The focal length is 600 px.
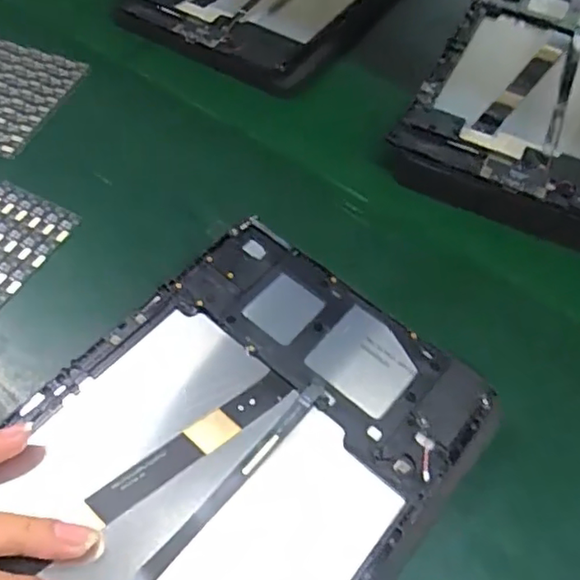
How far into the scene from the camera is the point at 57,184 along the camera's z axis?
0.344 m

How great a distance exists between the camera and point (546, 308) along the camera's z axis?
1.080ft

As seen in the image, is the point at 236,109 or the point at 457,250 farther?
the point at 236,109

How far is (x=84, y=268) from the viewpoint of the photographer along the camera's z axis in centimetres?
32.1

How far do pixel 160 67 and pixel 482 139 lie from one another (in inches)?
8.77

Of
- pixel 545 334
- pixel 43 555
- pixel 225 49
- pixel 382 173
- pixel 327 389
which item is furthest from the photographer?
pixel 225 49

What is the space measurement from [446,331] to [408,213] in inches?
2.99

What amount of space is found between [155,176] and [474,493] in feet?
0.782

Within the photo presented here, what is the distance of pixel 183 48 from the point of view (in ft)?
1.388

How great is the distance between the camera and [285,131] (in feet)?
1.231

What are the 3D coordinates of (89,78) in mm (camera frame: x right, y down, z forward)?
(-138, -145, 398)

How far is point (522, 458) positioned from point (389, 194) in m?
0.165

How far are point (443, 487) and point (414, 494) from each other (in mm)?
15

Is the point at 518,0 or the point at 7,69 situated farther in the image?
the point at 518,0

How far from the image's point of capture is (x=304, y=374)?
0.267 m

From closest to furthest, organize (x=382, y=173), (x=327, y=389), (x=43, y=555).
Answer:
(x=43, y=555) < (x=327, y=389) < (x=382, y=173)

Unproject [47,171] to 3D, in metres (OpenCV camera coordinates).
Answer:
(-0.146, -0.071, 0.349)

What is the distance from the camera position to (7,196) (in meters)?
0.337

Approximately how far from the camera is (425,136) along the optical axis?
365 millimetres

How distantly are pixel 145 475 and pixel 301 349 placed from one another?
87 mm

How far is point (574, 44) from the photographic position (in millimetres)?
430

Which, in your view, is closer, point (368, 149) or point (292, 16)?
point (368, 149)

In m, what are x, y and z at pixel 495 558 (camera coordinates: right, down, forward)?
(0.083, 0.109, 0.253)
